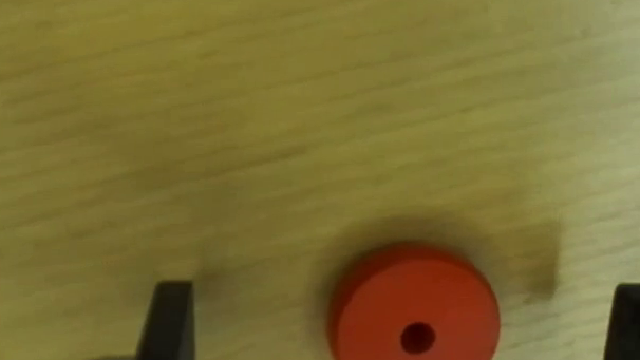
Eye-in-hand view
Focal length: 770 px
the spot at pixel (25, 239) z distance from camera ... 159 mm
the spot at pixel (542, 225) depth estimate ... 175 mm
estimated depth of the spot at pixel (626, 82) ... 168 mm
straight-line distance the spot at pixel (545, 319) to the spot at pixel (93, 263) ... 103 mm
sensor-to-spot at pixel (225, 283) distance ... 168 mm
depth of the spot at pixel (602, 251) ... 179 mm
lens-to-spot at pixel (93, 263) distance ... 163 mm
